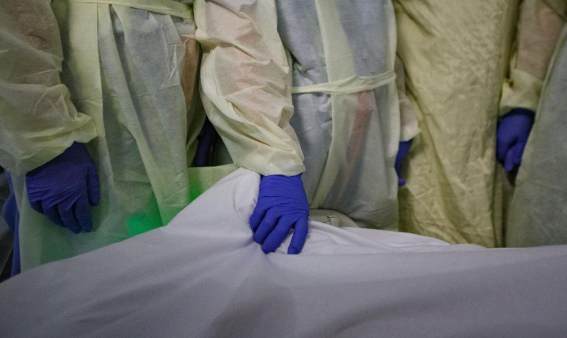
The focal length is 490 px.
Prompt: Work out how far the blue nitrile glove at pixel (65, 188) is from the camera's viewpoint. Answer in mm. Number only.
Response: 942

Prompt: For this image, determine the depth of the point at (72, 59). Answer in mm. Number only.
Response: 941

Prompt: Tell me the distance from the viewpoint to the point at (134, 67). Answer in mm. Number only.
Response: 967

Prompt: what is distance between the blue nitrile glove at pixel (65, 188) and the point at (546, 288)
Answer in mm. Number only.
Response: 857

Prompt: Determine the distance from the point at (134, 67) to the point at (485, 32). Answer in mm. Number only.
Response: 778

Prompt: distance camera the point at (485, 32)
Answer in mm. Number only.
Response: 1110

